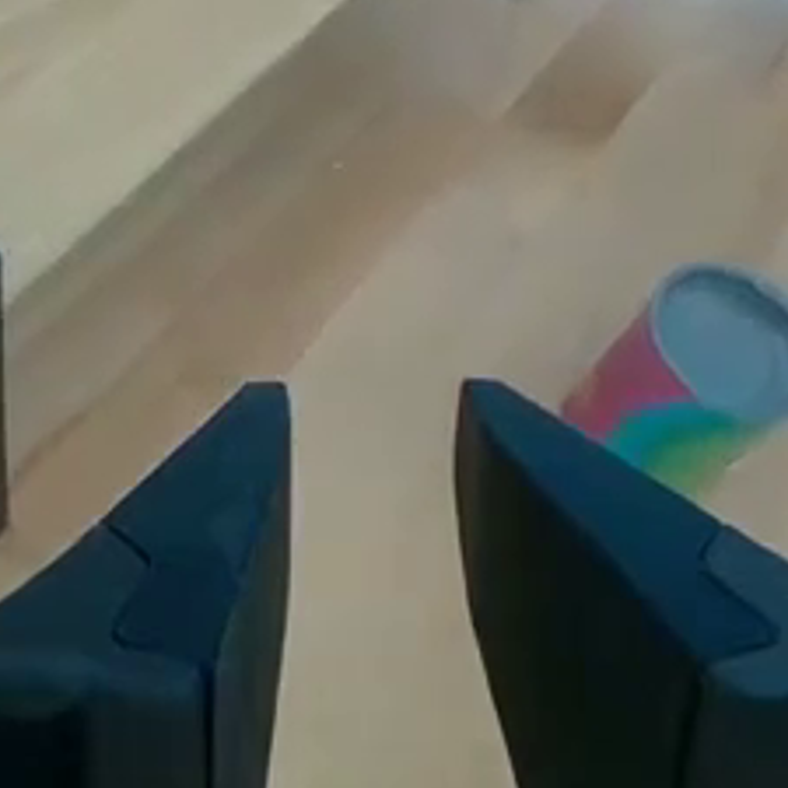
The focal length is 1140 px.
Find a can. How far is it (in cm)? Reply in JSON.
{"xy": [712, 372], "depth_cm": 39.3}
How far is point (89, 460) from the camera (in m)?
0.42
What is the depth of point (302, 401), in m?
0.45
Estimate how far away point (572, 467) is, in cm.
8.5
